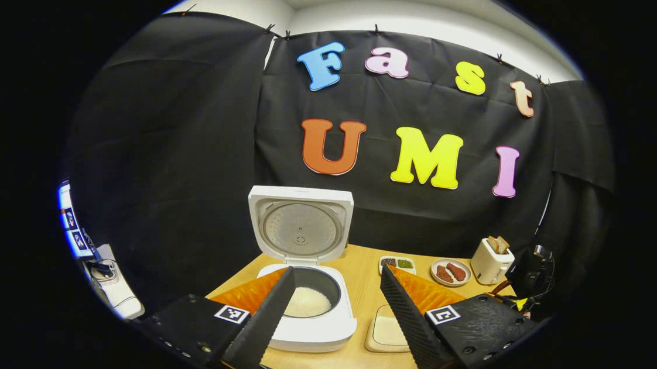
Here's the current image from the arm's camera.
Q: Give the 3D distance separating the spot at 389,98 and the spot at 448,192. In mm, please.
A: The distance is about 579 millimeters.
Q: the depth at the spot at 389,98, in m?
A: It's about 0.763 meters away.
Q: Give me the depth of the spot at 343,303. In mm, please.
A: Roughly 295 millimeters.
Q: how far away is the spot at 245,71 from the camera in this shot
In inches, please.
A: It's roughly 28.8 inches from the lens.
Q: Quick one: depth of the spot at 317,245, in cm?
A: 44.5 centimeters from the camera.
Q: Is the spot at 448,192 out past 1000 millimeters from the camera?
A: no
